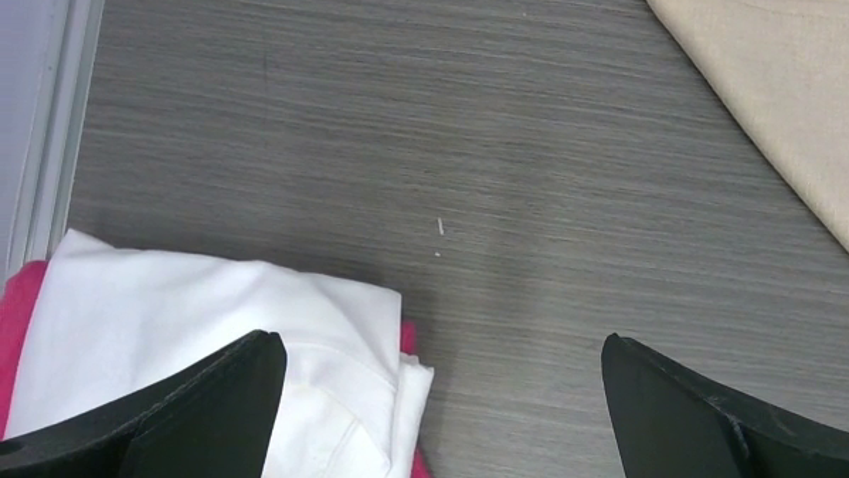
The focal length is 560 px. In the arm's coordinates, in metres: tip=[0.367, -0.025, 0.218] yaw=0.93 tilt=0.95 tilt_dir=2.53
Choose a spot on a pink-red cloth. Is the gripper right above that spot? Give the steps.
Pink-red cloth: pixel (17, 304)
Where the gripper would land: (457, 331)
Offset right in the image ≈ -0.256 m
Offset up in the image ≈ 0.016 m
Image right, in the arm's axes = (cos(yaw), sin(yaw)) = (cos(0.93), sin(0.93)) = (0.598, 0.802)
Image up, in the arm's axes = (-sin(yaw), cos(yaw)) = (-0.802, 0.598)
Move = offset right × image right + offset up × image up = -0.256 × (0.598, 0.802) + 0.016 × (-0.802, 0.598) = (-0.166, -0.196) m
Goal = tip + move = (0.367, -0.025) + (-0.166, -0.196) = (0.201, -0.221) m
Length of the move = √((-0.166)² + (-0.196)²) = 0.257 m
Lined up (within 0.02 m)? 0.257 ≥ 0.02, so no
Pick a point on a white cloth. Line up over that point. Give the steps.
White cloth: pixel (124, 318)
Where the gripper would land: (457, 331)
Offset right in the image ≈ -0.183 m
Offset up in the image ≈ 0.008 m
Image right, in the arm's axes = (cos(yaw), sin(yaw)) = (cos(0.93), sin(0.93)) = (0.598, 0.802)
Image up, in the arm's axes = (-sin(yaw), cos(yaw)) = (-0.802, 0.598)
Move = offset right × image right + offset up × image up = -0.183 × (0.598, 0.802) + 0.008 × (-0.802, 0.598) = (-0.116, -0.142) m
Goal = tip + move = (0.367, -0.025) + (-0.116, -0.142) = (0.251, -0.167) m
Length of the move = √((-0.116)² + (-0.142)²) = 0.183 m
Lined up to begin with (within 0.02 m)? 0.183 ≥ 0.02, so no
